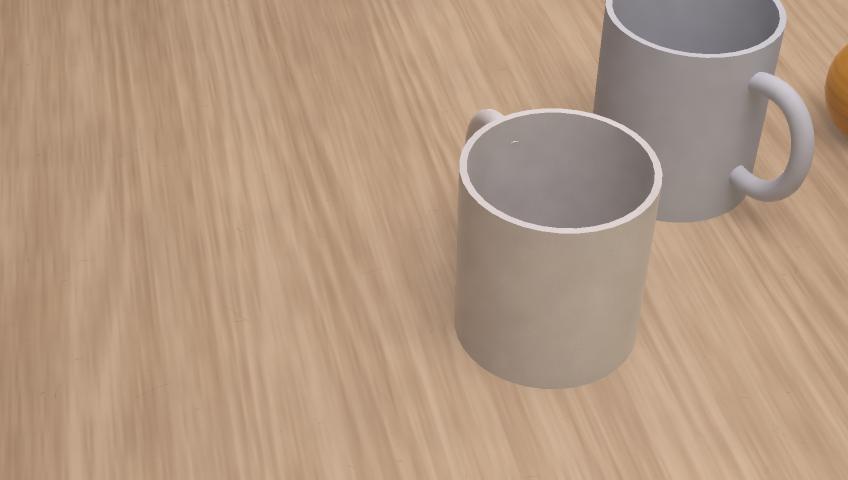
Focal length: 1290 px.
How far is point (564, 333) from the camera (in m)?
0.519
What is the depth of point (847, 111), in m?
0.646
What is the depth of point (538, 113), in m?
0.542
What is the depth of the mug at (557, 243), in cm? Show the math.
Actual size ≈ 11.7 cm
Edge pixels: (552, 388), (562, 109)
Size in the image = √((562 − 552)² + (388 − 109)²) = 279 px
Depth = focal length × actual size ÷ size in the image = 1290 × 11.7 ÷ 279 = 54.1 cm
